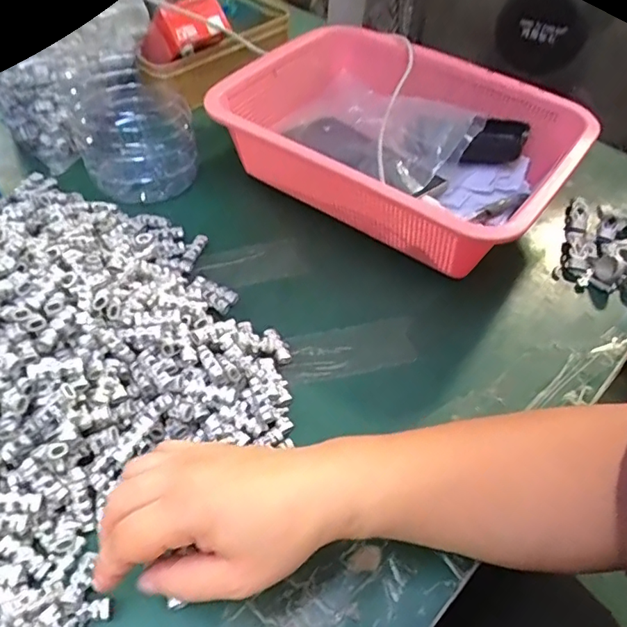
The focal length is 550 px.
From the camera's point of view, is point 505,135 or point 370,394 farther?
point 505,135

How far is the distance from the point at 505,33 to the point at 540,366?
0.41 m

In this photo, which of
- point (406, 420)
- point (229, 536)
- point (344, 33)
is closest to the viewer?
point (229, 536)

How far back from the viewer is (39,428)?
1.094 ft

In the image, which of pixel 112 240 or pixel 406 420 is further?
pixel 112 240

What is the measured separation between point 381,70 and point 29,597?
532 mm

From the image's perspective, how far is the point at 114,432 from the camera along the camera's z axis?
1.126 feet

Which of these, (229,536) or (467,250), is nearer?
(229,536)

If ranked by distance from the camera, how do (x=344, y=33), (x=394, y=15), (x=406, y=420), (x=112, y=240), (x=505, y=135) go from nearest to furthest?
(x=406, y=420)
(x=112, y=240)
(x=505, y=135)
(x=344, y=33)
(x=394, y=15)

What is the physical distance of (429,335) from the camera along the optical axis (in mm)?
432

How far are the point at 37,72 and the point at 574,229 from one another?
0.52 m

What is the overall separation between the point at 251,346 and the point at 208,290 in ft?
0.24

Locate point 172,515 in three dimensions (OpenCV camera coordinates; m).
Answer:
(-0.065, 0.093, 0.254)

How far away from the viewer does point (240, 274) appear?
478 mm

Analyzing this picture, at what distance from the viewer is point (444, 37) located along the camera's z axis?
677 mm

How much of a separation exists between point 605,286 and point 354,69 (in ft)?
1.09

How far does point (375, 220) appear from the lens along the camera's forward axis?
45.8 centimetres

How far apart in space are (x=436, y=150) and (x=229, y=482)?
1.170 ft

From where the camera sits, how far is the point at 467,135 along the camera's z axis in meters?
0.48

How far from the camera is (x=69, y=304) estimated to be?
0.36 meters

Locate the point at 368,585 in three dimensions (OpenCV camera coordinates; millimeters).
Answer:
(31, 154, 313)

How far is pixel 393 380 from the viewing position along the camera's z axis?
0.40 m

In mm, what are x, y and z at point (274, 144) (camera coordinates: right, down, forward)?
(-33, -141, 463)
